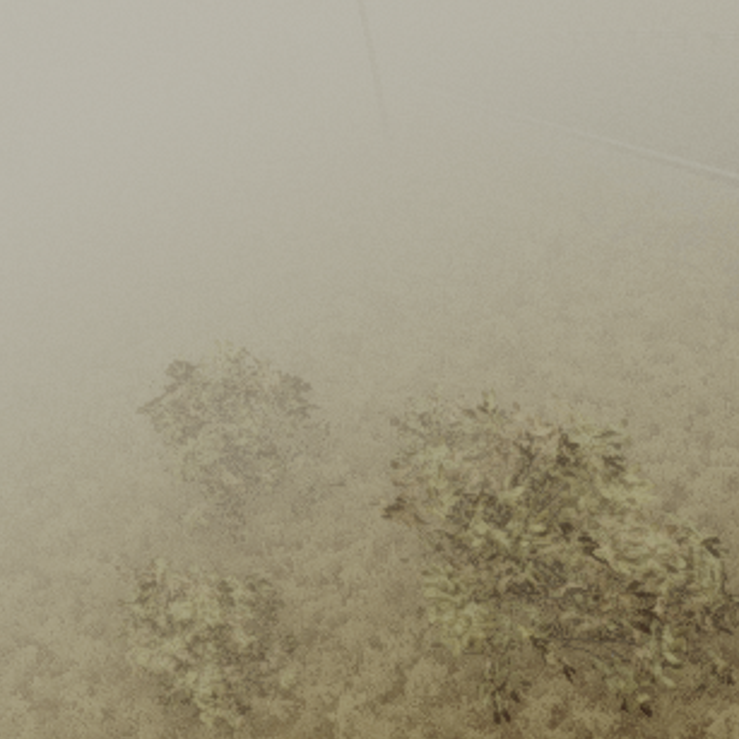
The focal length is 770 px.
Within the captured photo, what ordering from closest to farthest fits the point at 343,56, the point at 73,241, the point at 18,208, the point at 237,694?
the point at 237,694, the point at 73,241, the point at 18,208, the point at 343,56

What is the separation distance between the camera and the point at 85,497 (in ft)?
51.4

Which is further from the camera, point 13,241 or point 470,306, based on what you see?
point 13,241

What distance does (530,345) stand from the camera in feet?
56.1

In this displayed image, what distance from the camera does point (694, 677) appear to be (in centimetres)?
923

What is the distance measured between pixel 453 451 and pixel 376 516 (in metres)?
4.13

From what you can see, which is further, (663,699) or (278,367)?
(278,367)

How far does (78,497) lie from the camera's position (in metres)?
15.6

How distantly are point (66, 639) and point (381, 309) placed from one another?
12418 millimetres

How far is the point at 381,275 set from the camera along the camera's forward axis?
76.7 ft

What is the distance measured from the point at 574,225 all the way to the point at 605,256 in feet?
7.33

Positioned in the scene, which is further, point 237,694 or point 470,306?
point 470,306

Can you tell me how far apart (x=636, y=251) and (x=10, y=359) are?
18.3m

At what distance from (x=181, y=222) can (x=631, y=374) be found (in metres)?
24.1

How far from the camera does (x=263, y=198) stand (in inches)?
1363

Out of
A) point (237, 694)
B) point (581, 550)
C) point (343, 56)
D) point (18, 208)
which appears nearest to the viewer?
point (581, 550)
